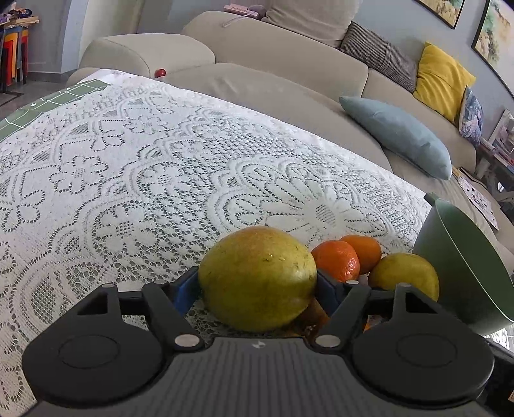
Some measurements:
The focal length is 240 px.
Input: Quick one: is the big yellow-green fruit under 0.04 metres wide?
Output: No
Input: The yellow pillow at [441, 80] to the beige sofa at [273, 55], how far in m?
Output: 0.988
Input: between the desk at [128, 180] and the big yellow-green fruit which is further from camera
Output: desk
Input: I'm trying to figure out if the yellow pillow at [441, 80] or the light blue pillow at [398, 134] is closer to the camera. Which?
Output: light blue pillow
